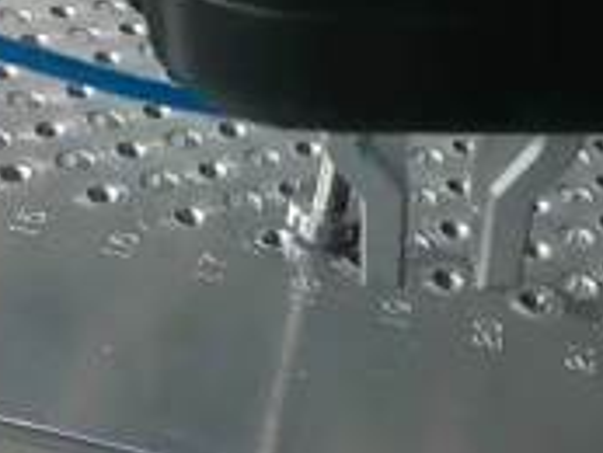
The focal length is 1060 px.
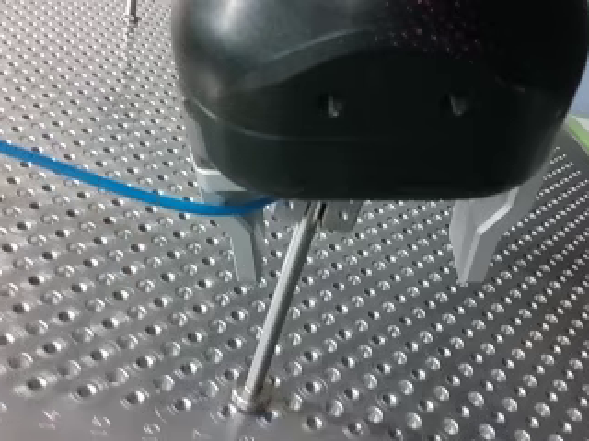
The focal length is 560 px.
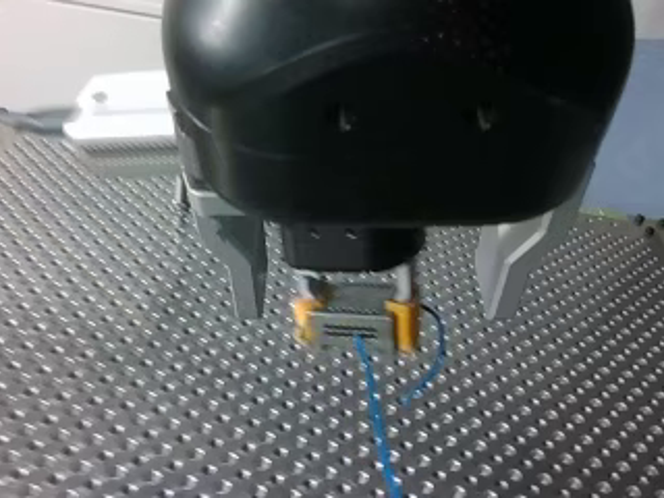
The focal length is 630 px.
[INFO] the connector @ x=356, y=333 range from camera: 32 cm
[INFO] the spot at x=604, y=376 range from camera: 51 cm
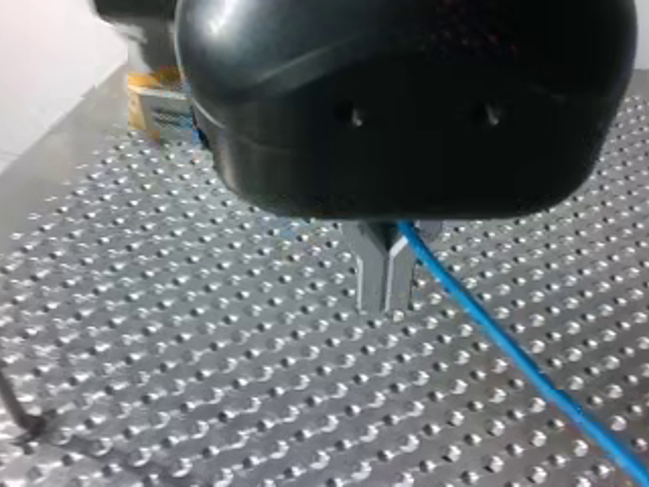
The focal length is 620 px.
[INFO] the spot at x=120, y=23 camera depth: 23 cm
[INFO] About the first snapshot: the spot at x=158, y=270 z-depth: 22 cm
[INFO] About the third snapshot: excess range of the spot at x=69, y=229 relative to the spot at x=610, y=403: 8 cm
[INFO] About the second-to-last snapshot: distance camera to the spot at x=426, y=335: 52 cm
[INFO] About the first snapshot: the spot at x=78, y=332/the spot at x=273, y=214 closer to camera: The spot at x=78, y=332
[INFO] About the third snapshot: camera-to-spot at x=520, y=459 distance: 42 cm
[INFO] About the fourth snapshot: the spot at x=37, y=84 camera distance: 144 cm
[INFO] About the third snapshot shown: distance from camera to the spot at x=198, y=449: 38 cm
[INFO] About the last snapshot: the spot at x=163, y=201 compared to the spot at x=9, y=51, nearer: The spot at x=163, y=201
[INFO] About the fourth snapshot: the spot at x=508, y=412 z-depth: 31 cm
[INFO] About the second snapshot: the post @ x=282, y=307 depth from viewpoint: 22 cm
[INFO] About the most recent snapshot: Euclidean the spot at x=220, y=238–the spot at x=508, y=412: 21 cm
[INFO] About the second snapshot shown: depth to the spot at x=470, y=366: 31 cm
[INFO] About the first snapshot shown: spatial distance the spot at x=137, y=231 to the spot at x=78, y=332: 3 cm
